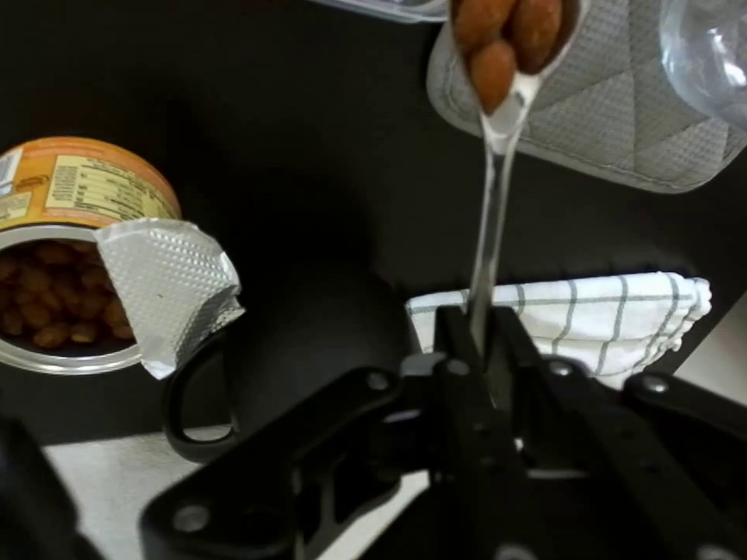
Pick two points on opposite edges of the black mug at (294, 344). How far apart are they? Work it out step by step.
Physical size ≈ 13.3 cm
Endpoints: (162, 408), (396, 296)
Size in the image = √((396 − 162)² + (408 − 296)²) = 259 px
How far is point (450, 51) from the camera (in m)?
0.244
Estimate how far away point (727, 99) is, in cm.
23.5
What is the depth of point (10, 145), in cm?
23.6
